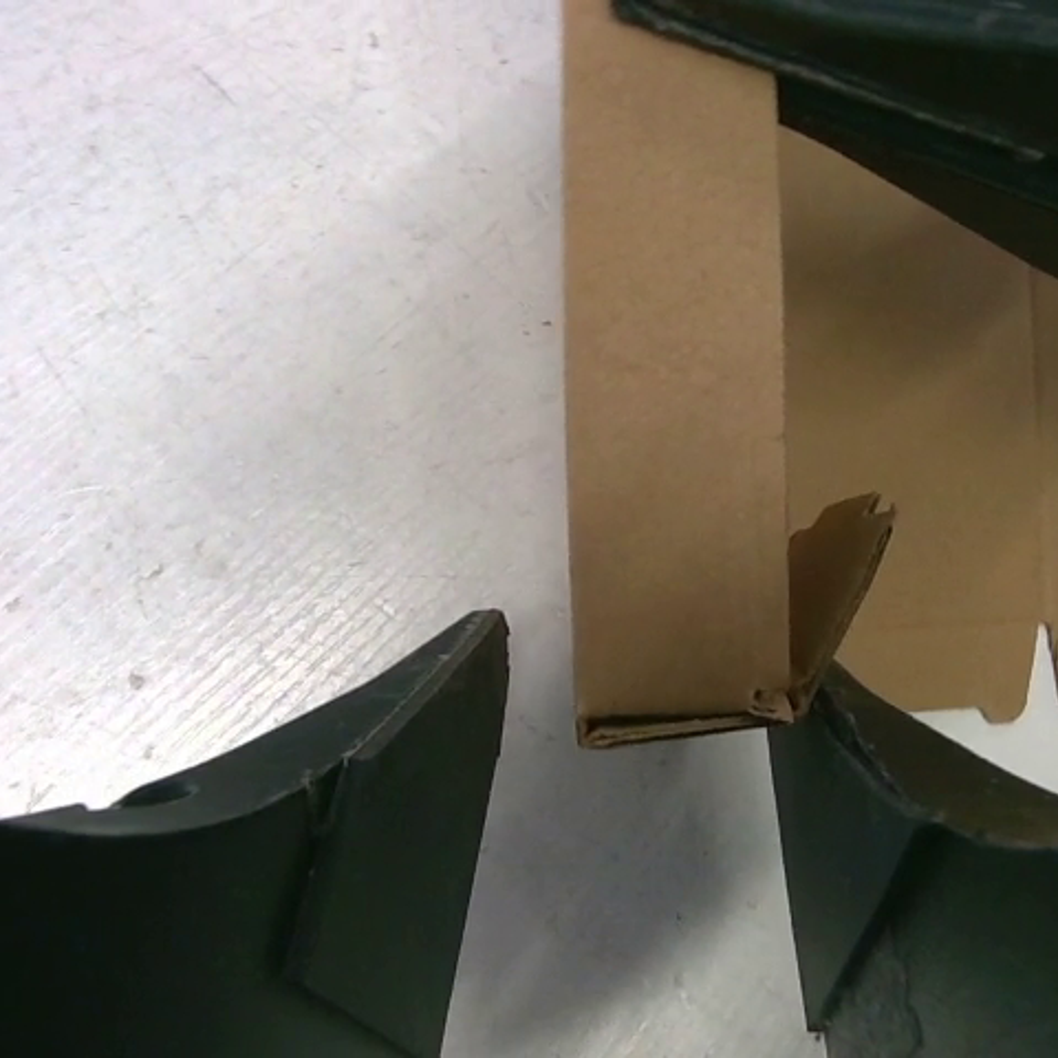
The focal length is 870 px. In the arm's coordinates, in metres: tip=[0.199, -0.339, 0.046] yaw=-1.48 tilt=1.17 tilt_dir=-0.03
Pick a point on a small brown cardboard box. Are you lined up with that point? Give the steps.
Small brown cardboard box: at (957, 384)
Spot straight below the gripper: (632, 638)
Error right in the picture ≈ 0.085 m
Error up in the picture ≈ 0.070 m
Picture right, in the arm's axes = (cos(yaw), sin(yaw)) = (cos(-1.48), sin(-1.48)) = (0.091, -0.996)
Picture up, in the arm's axes = (-sin(yaw), cos(yaw)) = (0.996, 0.091)
Move = error right · picture right + error up · picture up = 0.085 · (0.091, -0.996) + 0.070 · (0.996, 0.091) = (0.077, -0.078) m
New position = tip + move = (0.199, -0.339) + (0.077, -0.078) = (0.276, -0.417) m
Distance to move = √(0.077² + (-0.078)²) = 0.110 m
Lined up (within 0.02 m)? 0.110 ≥ 0.02, so no
